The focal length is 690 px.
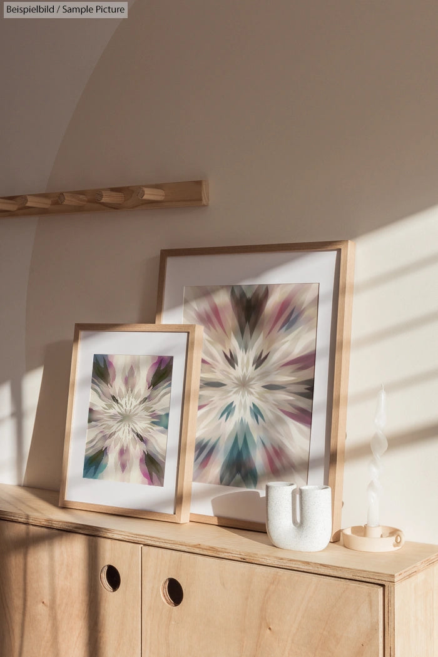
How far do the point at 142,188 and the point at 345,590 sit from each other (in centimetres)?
113

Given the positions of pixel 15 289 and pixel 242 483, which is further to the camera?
pixel 15 289

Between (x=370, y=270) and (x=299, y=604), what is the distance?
30.0 inches

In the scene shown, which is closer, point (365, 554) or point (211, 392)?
point (365, 554)

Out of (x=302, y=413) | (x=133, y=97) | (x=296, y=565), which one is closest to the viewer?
(x=296, y=565)

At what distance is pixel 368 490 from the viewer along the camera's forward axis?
1.51m

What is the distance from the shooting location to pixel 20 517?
1.77 m

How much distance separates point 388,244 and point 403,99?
0.34 m

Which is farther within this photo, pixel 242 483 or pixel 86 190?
pixel 86 190

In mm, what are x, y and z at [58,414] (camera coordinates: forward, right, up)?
(2076, -480, -257)

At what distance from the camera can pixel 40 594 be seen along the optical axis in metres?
1.72

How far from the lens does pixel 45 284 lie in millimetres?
2152

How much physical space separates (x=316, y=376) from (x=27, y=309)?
3.32ft

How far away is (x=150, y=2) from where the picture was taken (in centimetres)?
198

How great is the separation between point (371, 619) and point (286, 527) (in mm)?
256

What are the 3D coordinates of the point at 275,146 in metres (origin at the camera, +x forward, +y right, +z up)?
(1.78, 0.15, 0.47)

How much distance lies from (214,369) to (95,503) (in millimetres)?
478

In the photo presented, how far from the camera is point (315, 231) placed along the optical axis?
1.71 metres

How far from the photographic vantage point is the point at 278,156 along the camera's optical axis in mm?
1773

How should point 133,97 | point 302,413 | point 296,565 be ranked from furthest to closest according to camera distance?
point 133,97, point 302,413, point 296,565

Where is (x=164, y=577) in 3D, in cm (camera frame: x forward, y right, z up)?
(154, -12, -55)

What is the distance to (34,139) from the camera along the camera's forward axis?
2203mm

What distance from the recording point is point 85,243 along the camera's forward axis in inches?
82.0
